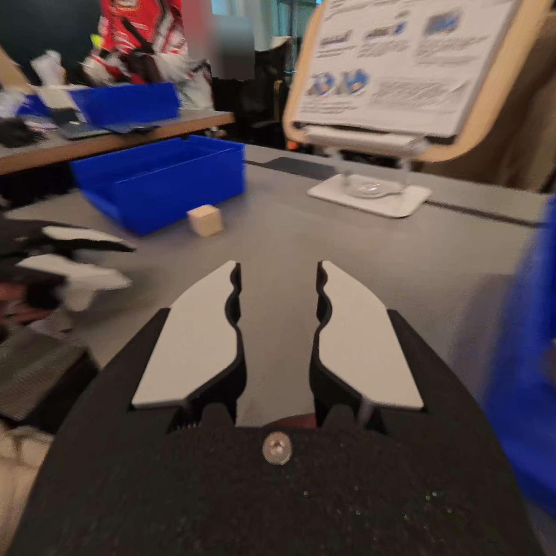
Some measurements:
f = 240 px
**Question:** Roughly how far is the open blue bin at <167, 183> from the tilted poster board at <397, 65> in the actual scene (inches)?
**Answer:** 16.3 inches

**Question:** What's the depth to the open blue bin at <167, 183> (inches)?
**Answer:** 17.3 inches

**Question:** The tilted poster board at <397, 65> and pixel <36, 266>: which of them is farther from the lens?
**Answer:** The tilted poster board at <397, 65>

